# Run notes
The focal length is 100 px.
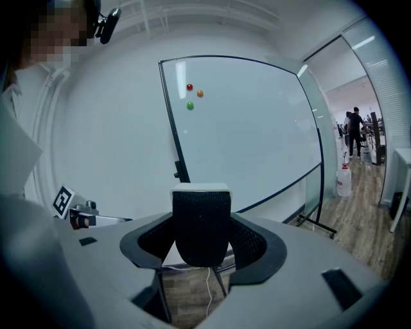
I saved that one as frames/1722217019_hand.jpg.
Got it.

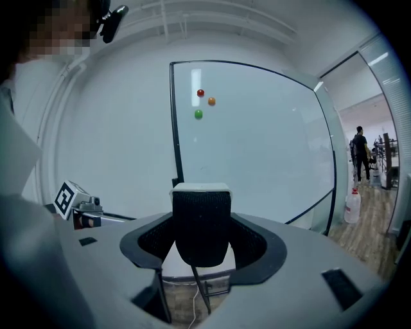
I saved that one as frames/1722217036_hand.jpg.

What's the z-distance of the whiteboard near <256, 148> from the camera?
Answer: About 357 mm.
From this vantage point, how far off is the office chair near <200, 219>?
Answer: Its depth is about 83 mm.
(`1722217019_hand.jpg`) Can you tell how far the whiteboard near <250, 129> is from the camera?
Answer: Somewhere near 437 mm.
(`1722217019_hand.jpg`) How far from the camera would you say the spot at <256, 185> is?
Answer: Somewhere near 453 mm.
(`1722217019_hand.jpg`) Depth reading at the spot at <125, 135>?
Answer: Roughly 362 mm.
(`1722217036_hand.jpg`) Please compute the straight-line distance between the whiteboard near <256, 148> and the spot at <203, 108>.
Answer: 259 mm
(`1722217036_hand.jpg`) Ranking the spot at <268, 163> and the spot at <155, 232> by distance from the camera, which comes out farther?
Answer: Farther: the spot at <268, 163>
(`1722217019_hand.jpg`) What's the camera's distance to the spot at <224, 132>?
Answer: Roughly 417 mm.
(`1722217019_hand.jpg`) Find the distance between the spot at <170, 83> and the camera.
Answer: Estimated at 369 mm.
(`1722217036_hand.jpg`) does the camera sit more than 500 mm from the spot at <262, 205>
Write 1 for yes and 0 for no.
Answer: 0
